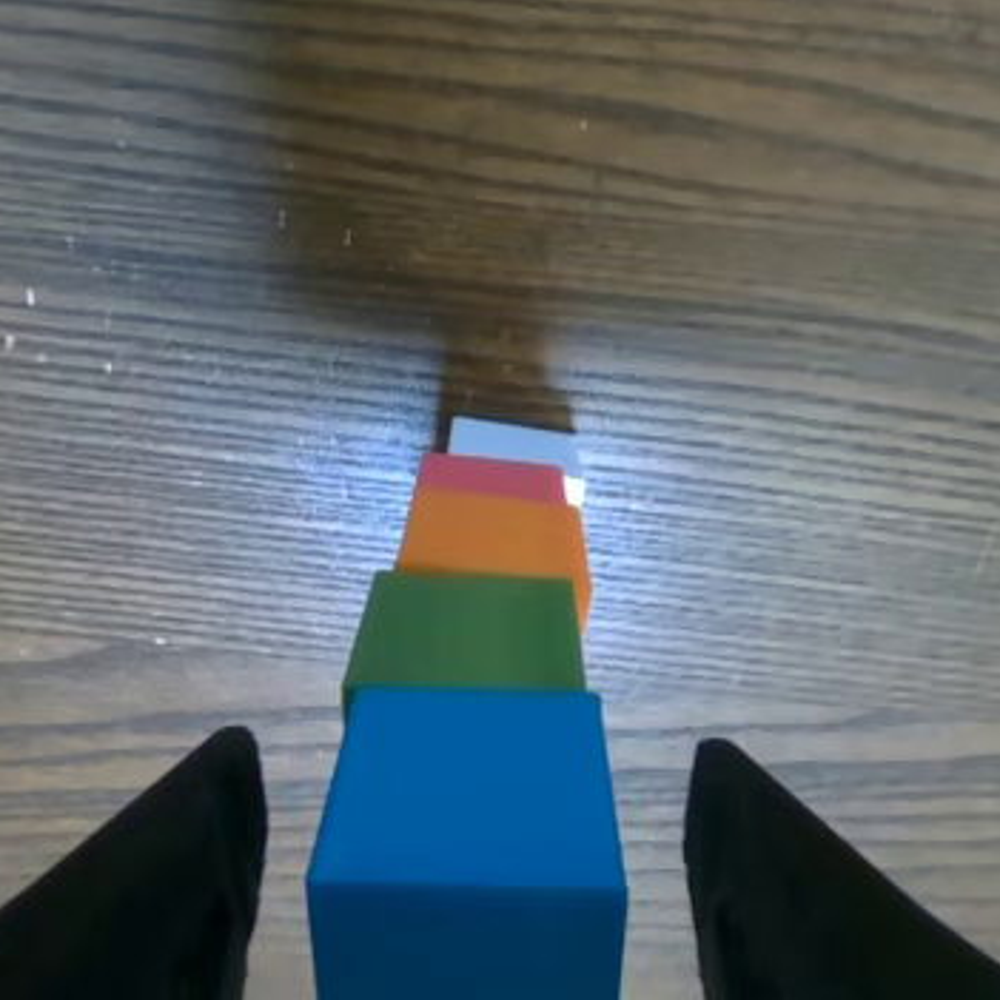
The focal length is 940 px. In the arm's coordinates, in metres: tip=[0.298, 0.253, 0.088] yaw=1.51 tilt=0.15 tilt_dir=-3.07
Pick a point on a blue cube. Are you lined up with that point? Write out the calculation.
Blue cube: at (465, 884)
Going straight down, the gripper lands at: (474, 782)
Error right in the picture ≈ 0.000 m
Error up in the picture ≈ 0.010 m (measured in the arm's xy plane; from this camera angle, the point appears below the landing spot)
Picture right, in the arm's axes = (cos(yaw), sin(yaw)) = (cos(1.51), sin(1.51)) = (0.061, 0.998)
Picture up, in the arm's axes = (-sin(yaw), cos(yaw)) = (-0.998, 0.061)
Move = error right × picture right + error up × picture up = 0.000 × (0.061, 0.998) + 0.010 × (-0.998, 0.061) = (-0.010, 0.001) m
Target = tip + move = (0.298, 0.253) + (-0.010, 0.001) = (0.288, 0.254) m
Length of the move = √((-0.010)² + 0.001²) = 0.010 m
Lined up (within 0.02 m)? 0.010 < 0.02, so yes
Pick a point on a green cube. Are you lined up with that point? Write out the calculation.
Green cube: at (460, 631)
Going straight down, the gripper lands at: (474, 782)
Error right in the picture ≈ -0.002 m
Error up in the picture ≈ 0.012 m
Picture right, in the arm's axes = (cos(yaw), sin(yaw)) = (cos(1.51), sin(1.51)) = (0.061, 0.998)
Picture up, in the arm's axes = (-sin(yaw), cos(yaw)) = (-0.998, 0.061)
Move = error right × picture right + error up × picture up = -0.002 × (0.061, 0.998) + 0.012 × (-0.998, 0.061) = (-0.012, -0.001) m
Target = tip + move = (0.298, 0.253) + (-0.012, -0.001) = (0.286, 0.252) m
Length of the move = √((-0.012)² + (-0.001)²) = 0.012 m
Lined up (within 0.02 m)? 0.012 < 0.02, so yes
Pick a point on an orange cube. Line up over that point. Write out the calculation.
Orange cube: at (497, 534)
Going straight down, the gripper lands at: (474, 782)
Error right in the picture ≈ 0.002 m
Error up in the picture ≈ 0.012 m
Picture right, in the arm's axes = (cos(yaw), sin(yaw)) = (cos(1.51), sin(1.51)) = (0.061, 0.998)
Picture up, in the arm's axes = (-sin(yaw), cos(yaw)) = (-0.998, 0.061)
Move = error right × picture right + error up × picture up = 0.002 × (0.061, 0.998) + 0.012 × (-0.998, 0.061) = (-0.012, 0.003) m
Target = tip + move = (0.298, 0.253) + (-0.012, 0.003) = (0.286, 0.256) m
Length of the move = √((-0.012)² + 0.003²) = 0.012 m
Lined up before moving (within 0.02 m)? 0.012 < 0.02, so yes
